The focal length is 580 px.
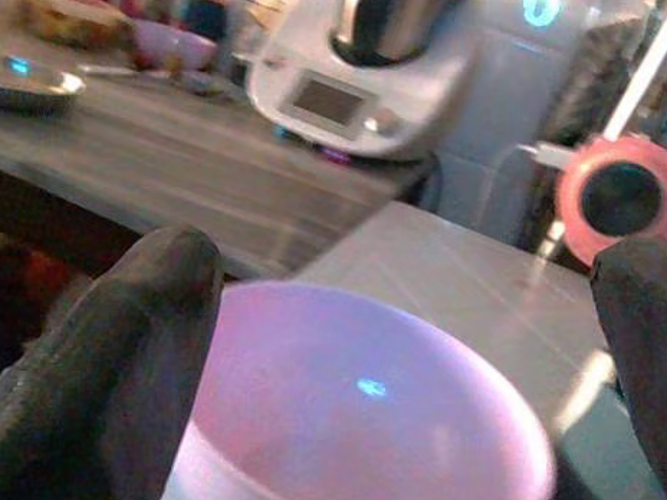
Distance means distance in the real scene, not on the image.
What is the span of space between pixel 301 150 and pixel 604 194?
1.345 ft

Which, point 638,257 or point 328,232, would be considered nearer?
point 638,257

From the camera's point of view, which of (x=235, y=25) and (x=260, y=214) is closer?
(x=260, y=214)

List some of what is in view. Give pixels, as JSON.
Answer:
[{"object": "pink bowl", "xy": [354, 443]}]

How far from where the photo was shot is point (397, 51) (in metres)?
0.827

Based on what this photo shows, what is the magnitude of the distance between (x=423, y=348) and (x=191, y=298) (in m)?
0.189

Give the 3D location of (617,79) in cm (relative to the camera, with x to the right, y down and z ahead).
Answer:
(44.5, -26.7, 87.8)

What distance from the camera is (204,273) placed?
3.53 inches

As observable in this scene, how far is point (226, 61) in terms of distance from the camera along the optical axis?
1115 millimetres

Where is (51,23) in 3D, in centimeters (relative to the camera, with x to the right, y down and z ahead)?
(-45.3, -36.4, 94.0)

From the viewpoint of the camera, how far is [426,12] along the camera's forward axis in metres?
0.816

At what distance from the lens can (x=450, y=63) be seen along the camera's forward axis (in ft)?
2.656

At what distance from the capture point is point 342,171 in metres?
0.793

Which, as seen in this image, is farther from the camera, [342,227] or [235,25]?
[235,25]

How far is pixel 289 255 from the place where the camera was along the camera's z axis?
1.574 feet

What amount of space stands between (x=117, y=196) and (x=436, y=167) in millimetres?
578

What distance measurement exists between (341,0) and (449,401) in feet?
2.502

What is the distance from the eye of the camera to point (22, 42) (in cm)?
92.8
